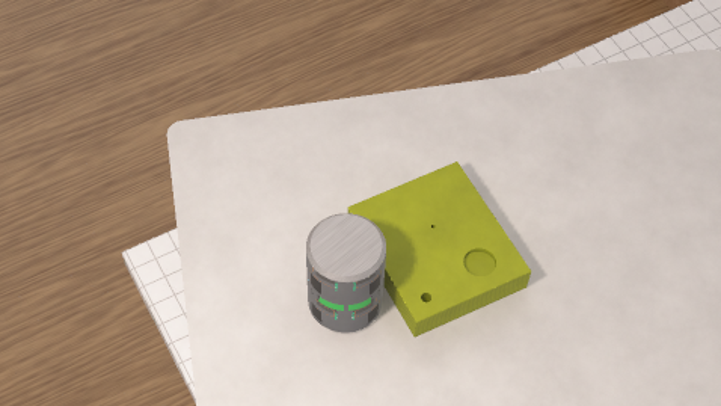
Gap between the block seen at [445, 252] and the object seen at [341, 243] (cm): 0.6
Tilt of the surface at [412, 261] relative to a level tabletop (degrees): 0
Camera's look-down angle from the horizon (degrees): 57
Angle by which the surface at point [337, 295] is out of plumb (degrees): 0
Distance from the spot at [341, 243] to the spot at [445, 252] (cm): 13.4
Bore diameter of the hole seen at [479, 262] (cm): 3.2
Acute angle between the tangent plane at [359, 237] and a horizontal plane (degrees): 0
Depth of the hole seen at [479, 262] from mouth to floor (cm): 0.6
